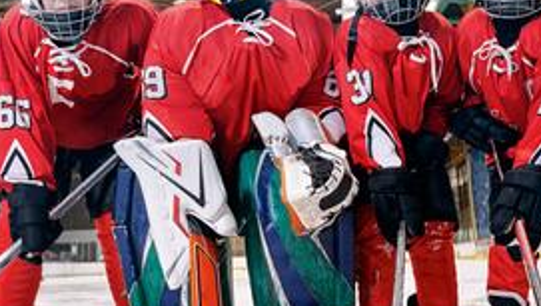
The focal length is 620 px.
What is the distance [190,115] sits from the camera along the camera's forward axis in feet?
5.89

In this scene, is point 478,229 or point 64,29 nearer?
point 64,29

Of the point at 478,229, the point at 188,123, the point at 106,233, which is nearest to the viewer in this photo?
the point at 188,123

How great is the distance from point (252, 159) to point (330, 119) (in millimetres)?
309

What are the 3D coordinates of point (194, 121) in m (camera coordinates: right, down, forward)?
(-0.22, -0.09, 1.79)

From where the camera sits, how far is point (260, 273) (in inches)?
67.3

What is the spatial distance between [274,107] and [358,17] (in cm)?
41

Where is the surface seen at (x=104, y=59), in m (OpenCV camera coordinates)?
(-0.54, -0.30, 2.00)

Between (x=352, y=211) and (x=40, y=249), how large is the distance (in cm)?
94

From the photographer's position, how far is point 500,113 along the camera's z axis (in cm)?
199

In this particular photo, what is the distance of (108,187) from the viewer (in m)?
2.15

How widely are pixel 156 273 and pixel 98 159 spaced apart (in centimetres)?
65

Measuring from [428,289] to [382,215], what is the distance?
326 mm

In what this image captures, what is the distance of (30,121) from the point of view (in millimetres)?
1851

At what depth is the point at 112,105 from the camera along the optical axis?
2.13 metres

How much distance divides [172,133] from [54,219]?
47 cm

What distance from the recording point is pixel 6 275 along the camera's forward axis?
1958 millimetres

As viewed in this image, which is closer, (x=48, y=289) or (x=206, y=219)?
(x=206, y=219)

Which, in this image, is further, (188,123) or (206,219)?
(188,123)

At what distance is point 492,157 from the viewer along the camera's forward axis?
2101mm

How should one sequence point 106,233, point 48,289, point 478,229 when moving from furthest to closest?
point 478,229 > point 48,289 > point 106,233

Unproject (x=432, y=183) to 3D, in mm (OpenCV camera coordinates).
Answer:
(509, 98, 1954)

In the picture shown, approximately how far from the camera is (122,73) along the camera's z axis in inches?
80.5
